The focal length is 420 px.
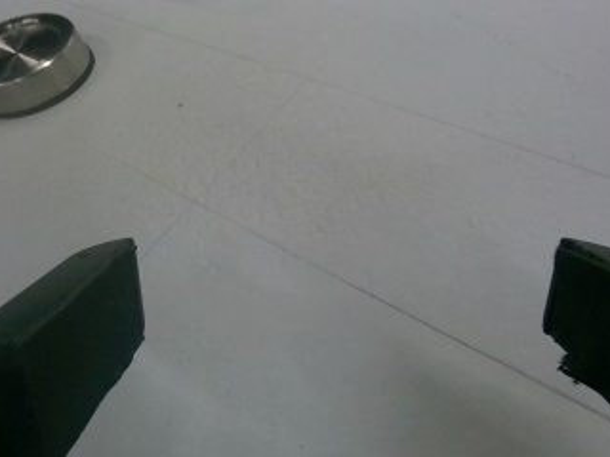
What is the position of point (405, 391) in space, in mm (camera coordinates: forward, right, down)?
(131, 32, 52)

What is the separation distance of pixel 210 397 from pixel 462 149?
0.467ft

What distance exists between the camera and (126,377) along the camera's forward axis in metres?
0.14

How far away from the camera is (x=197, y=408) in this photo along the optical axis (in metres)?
0.14

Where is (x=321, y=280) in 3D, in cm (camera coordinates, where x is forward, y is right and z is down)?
(15.5, 0.6, 2.0)

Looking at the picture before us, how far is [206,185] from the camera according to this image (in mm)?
187

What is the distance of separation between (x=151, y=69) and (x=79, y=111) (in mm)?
47

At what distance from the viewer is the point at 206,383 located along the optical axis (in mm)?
140

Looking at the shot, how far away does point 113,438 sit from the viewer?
5.26 inches

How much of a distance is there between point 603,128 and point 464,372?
129 mm

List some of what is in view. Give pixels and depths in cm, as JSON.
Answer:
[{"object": "lid", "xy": [20, 63], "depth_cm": 22.6}]

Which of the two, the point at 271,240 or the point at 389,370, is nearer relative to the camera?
the point at 389,370

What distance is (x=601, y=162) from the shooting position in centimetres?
17.0

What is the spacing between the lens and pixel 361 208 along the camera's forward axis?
171 mm

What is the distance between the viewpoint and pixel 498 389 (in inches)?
5.06

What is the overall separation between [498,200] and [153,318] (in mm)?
142

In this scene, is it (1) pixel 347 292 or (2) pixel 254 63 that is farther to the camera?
(2) pixel 254 63

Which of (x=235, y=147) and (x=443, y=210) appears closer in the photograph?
(x=443, y=210)
